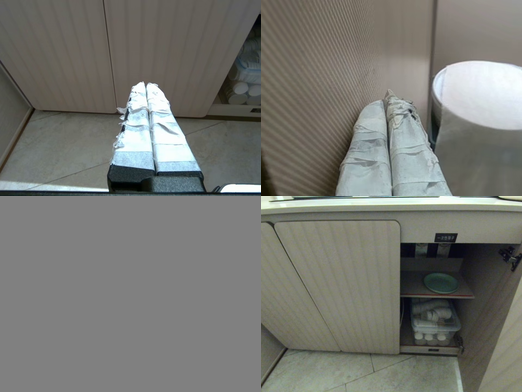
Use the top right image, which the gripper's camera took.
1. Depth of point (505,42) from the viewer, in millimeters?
853 millimeters
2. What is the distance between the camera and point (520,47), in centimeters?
85.5 centimeters
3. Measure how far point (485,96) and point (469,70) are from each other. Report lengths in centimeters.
10.3 centimeters
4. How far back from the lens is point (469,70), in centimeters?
75.2 centimeters
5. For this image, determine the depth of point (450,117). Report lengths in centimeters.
61.3 centimeters
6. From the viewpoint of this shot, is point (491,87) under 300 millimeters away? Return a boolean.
False
